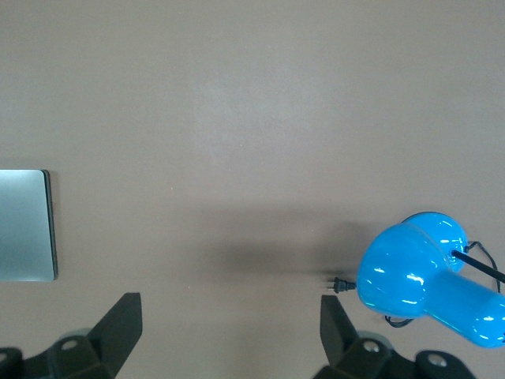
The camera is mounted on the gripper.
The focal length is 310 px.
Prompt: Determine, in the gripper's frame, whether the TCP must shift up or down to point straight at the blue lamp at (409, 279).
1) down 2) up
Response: 1

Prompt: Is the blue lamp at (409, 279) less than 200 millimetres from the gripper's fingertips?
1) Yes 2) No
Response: 2

